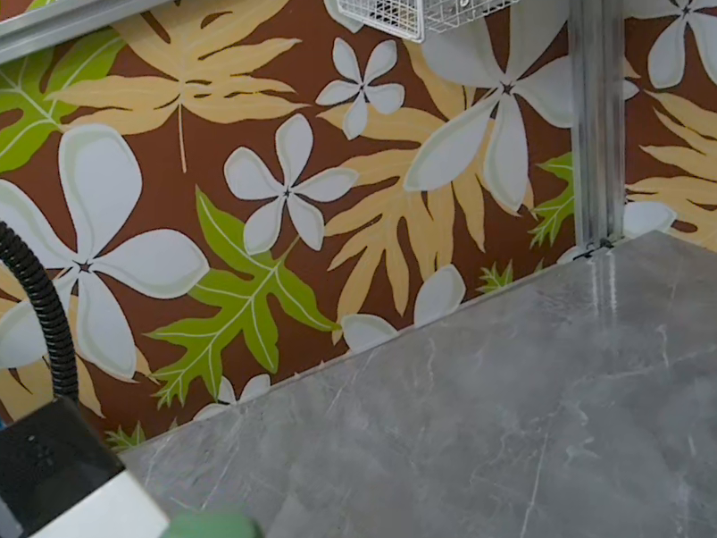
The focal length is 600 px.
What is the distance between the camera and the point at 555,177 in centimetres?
81.7

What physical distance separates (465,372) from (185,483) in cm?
29.7

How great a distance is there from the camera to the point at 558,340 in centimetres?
65.7

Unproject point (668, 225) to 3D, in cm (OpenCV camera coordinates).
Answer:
(33.0, -4.2, 78.5)

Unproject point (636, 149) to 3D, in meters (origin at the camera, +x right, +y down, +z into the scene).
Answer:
(0.296, -0.123, 0.784)

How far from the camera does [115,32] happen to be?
1.737 feet

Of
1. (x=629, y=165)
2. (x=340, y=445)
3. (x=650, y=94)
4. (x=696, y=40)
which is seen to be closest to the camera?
(x=340, y=445)

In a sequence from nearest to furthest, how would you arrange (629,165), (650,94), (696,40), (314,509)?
(314,509)
(696,40)
(650,94)
(629,165)

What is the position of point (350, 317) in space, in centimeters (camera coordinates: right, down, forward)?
(-1.8, 5.8, 76.0)

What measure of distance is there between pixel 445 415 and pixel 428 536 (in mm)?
131

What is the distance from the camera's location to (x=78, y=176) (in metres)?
0.553

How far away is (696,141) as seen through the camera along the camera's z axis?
71.6 centimetres

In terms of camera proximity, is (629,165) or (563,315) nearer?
(563,315)

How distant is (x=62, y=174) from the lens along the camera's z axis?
54.6cm

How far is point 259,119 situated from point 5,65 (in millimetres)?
249

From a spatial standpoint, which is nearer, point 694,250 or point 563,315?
point 563,315

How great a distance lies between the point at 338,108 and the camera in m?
0.660

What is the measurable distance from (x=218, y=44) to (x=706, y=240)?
21.54 inches

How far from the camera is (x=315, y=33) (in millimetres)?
622

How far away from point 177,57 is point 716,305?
1.816ft

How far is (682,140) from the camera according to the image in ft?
2.390

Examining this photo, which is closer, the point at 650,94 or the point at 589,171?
the point at 650,94

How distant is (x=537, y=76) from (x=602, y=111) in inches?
3.22
